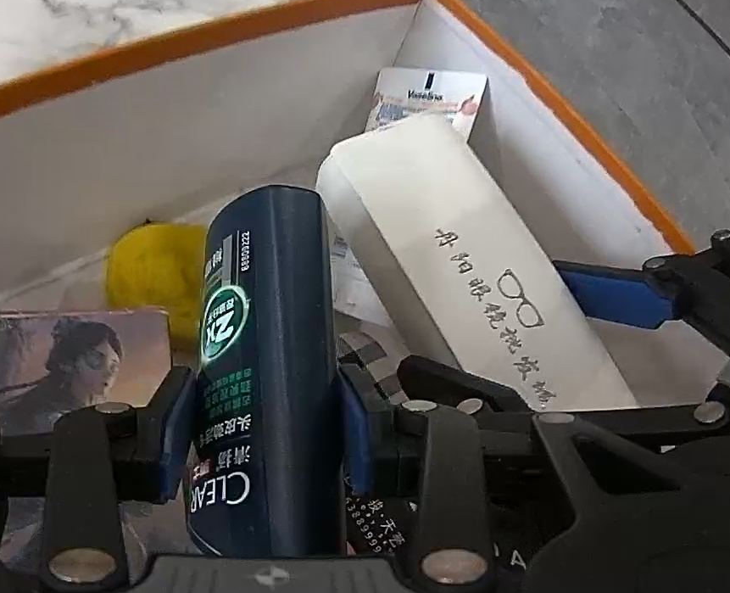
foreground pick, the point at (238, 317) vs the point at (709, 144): The point at (238, 317)
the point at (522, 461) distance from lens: 9.7 centimetres
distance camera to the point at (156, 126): 21.2 centimetres
